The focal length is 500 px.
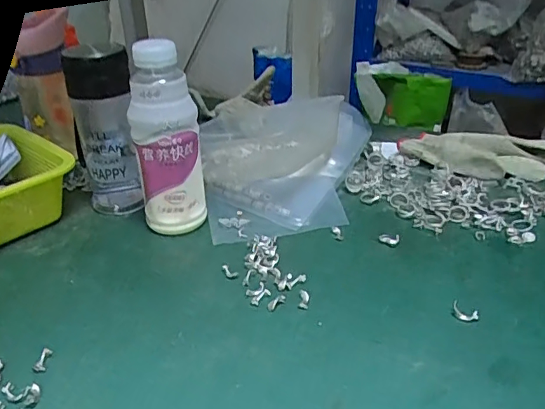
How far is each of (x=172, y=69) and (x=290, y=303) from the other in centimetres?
24.1

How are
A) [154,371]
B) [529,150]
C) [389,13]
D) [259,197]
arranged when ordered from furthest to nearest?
1. [389,13]
2. [529,150]
3. [259,197]
4. [154,371]

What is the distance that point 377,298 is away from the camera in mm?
445

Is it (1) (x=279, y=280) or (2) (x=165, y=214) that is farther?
(2) (x=165, y=214)

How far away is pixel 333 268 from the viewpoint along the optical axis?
484mm

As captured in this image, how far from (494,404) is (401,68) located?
140.6 cm

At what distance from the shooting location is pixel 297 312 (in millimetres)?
428

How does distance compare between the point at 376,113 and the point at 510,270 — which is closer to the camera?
the point at 510,270

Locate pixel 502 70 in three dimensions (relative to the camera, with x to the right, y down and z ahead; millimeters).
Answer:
(767, -448, 1672)

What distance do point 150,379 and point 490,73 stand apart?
1669 mm

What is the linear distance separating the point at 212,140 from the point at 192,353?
36.5 cm

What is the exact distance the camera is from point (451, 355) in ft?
1.25

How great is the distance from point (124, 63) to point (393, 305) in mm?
354

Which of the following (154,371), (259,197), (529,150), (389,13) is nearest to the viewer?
(154,371)

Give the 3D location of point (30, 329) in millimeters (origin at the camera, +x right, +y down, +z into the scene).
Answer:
(-201, 104, 417)

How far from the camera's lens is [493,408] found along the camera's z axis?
1.120ft

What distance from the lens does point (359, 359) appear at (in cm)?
37.9

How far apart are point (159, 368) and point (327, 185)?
29.8 centimetres

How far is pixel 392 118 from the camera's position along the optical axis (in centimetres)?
150.5

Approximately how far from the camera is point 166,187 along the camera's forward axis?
1.664 feet

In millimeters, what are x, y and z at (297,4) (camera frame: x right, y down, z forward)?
(33, -263, 659)

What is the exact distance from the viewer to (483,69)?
5.622 feet

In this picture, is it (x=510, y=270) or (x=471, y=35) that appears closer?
(x=510, y=270)
